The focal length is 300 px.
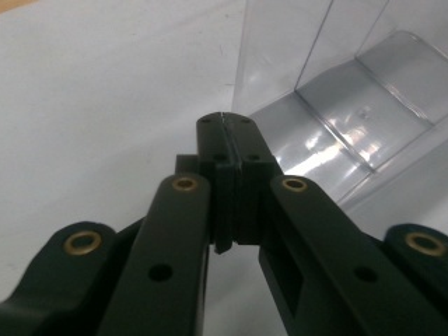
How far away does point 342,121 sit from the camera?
0.148 meters

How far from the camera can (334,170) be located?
135mm

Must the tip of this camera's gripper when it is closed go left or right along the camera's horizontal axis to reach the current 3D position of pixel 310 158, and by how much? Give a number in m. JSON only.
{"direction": "right", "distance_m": 0.041}

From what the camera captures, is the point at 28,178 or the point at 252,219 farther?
the point at 28,178

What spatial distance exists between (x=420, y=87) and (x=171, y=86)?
0.414 feet

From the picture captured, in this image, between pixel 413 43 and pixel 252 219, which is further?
pixel 413 43

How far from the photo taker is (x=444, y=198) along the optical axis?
0.134 meters

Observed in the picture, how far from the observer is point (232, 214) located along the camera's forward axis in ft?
0.293

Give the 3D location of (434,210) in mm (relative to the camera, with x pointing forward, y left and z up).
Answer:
(131, -86, -18)

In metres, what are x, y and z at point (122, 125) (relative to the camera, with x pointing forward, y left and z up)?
(0.137, 0.047, 0.020)

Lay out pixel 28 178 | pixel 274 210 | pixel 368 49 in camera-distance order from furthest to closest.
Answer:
1. pixel 368 49
2. pixel 28 178
3. pixel 274 210

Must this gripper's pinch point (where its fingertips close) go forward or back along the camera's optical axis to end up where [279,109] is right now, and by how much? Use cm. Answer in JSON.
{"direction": "forward", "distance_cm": 4.0}

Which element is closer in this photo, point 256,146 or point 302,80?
point 256,146

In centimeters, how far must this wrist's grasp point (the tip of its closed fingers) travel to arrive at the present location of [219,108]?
4.5

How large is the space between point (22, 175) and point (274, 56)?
0.134 m

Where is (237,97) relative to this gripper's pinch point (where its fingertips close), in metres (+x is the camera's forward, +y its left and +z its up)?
(0.041, -0.010, 0.030)

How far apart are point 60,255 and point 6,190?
0.271 feet

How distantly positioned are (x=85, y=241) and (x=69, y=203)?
64 millimetres

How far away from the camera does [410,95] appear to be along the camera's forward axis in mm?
158

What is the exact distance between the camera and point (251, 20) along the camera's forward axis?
17.3 cm

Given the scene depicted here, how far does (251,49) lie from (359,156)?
78 mm

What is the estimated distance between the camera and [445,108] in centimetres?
15.6

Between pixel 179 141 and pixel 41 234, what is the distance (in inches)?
2.64

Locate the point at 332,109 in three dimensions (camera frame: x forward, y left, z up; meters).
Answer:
(0.150, -0.052, 0.028)

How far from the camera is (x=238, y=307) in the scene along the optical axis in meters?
0.108

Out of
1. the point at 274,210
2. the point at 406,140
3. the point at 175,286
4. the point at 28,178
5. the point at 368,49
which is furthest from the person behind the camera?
the point at 368,49

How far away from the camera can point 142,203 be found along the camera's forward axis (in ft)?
0.397
